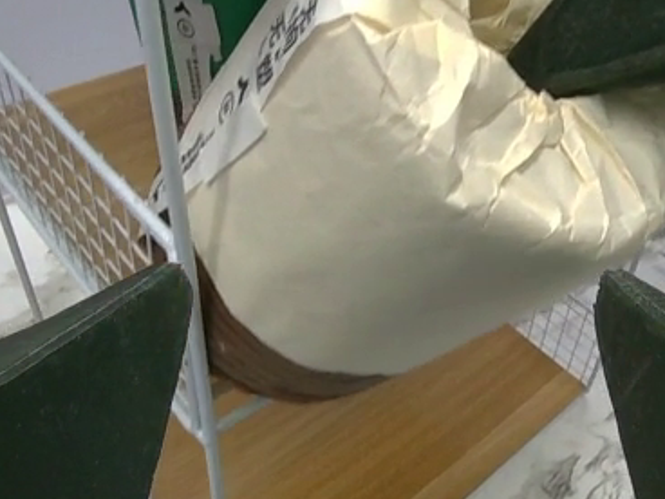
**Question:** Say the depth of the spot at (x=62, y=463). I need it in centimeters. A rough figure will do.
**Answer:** Around 10 centimeters.

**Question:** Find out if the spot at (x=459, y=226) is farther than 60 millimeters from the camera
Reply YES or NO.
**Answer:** YES.

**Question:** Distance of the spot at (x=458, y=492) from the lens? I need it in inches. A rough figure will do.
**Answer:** Around 18 inches.

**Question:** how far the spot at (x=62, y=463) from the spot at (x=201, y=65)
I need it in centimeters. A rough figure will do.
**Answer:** Around 21 centimeters.

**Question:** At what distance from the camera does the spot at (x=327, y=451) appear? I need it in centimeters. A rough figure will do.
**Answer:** Around 47 centimeters.

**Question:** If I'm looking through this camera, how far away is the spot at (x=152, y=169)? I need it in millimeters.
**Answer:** Around 302 millimeters.

